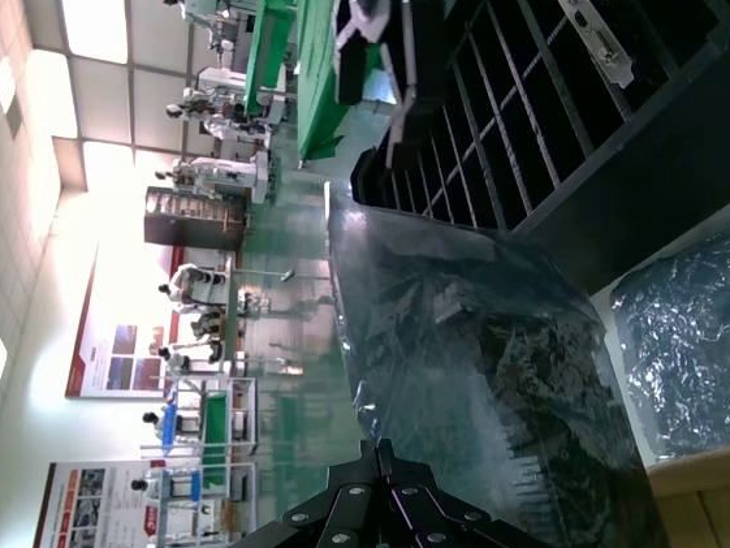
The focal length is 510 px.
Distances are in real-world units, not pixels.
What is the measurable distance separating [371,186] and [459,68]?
9.18 inches

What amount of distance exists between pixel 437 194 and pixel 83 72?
7.265m

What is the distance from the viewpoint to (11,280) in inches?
247.05

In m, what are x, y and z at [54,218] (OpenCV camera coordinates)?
(-4.652, -0.837, 7.505)

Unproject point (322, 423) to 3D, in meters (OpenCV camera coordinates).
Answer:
(-0.326, 1.137, 3.885)

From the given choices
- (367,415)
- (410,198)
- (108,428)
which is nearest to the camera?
(367,415)

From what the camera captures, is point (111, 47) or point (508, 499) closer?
point (508, 499)

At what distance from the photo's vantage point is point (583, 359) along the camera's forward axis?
247 mm

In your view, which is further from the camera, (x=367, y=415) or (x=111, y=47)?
(x=111, y=47)

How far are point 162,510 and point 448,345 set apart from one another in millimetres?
6618

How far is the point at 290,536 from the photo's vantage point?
0.377ft

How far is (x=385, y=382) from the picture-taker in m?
0.195

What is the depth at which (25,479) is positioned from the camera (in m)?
6.024

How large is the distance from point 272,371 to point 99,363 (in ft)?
9.747

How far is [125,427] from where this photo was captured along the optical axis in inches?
261.76

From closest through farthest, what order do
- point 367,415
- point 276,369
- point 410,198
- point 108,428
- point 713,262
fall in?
point 367,415 < point 713,262 < point 410,198 < point 276,369 < point 108,428

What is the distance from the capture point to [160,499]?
581.0 cm

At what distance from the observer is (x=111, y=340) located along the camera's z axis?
275.75 inches

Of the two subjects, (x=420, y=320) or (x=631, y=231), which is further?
(x=631, y=231)

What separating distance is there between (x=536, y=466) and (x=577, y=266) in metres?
0.316

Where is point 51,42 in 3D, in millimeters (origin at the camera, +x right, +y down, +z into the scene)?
(-3807, -2814, 6053)

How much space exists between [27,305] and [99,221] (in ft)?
5.182

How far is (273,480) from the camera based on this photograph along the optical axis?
16.872 ft
